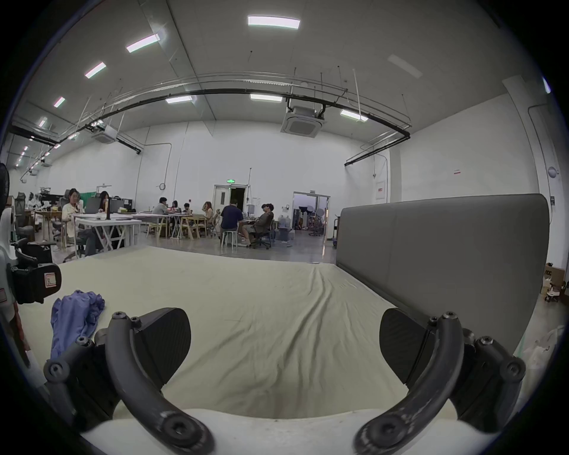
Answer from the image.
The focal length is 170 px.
Tell me if the surface at (270, 128) is beyond 10 m from the camera. (yes/no)
Answer: No.
Is the surface at (264, 249) at less than 3 m from the camera? (yes/no)
Answer: No.
As seen in the photo, which lies farther from the camera: the surface at (385, 98) or the surface at (387, 229)?
Answer: surface at (385, 98)
From the camera's point of view, which is nearer: the surface at (168, 102) or the surface at (334, 164)?
Answer: surface at (168, 102)
Report the point-to-point distance between the surface at (264, 249) and the surface at (334, 164). (Unit: m) Just the number.
Answer: 5.51
Find the depth of the surface at (140, 190). (Unit: m) Just the number.
Answer: 6.17
